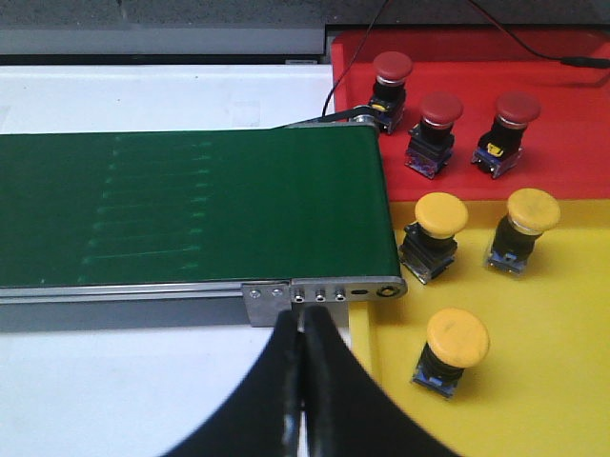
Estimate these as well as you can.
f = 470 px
Q1. So how far away from us is the yellow tray at x=535, y=399 in this picture?
A1. 335 mm from the camera.

Q2. What's the distance from my viewpoint to the red button at x=516, y=107?
A2. About 405 mm.

Q3. I need to know which is nearer the camera, the red tray at x=475, y=64 or the yellow button at x=458, y=337.
A3. Going with the yellow button.

Q4. Could you tell me the width of the red button at x=516, y=107?
A4. It measures about 37 mm.

